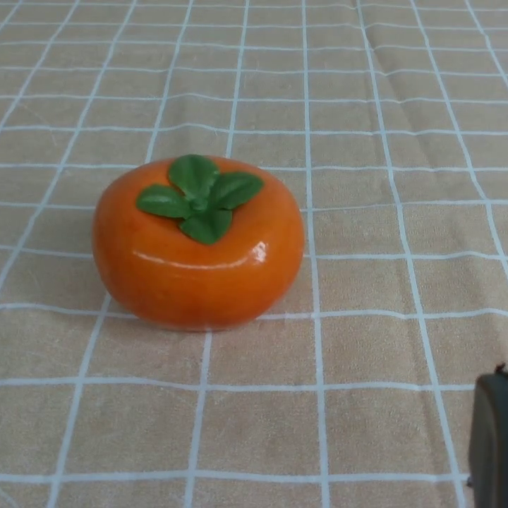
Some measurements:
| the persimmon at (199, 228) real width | 9 centimeters |
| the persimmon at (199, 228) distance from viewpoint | 25 centimeters |
